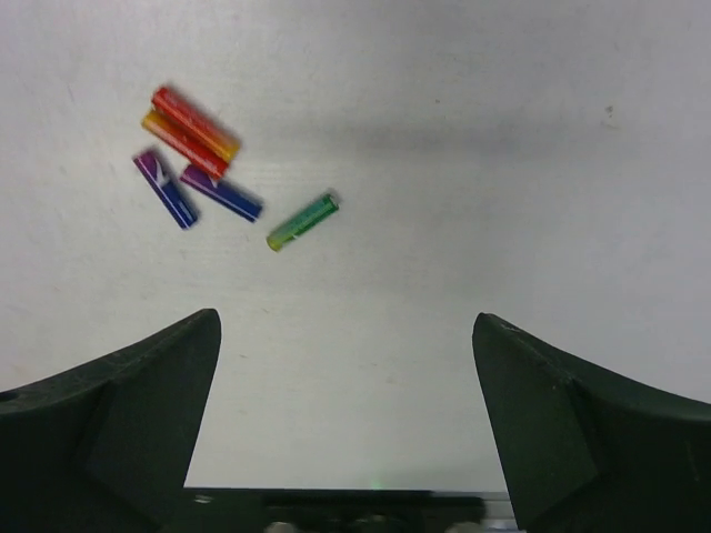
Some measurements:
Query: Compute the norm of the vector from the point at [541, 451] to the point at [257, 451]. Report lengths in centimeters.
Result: Measured in 3D, the distance from the point at [541, 451] to the point at [257, 451] is 28.9 centimeters.
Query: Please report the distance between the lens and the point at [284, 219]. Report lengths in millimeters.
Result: From the viewpoint of this photo, the point at [284, 219] is 238 millimeters away.
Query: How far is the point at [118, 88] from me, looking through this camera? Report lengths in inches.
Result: Measured from the camera, the point at [118, 88] is 7.8 inches away.
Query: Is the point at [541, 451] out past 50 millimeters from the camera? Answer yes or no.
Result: yes
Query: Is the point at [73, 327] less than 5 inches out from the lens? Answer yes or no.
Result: no
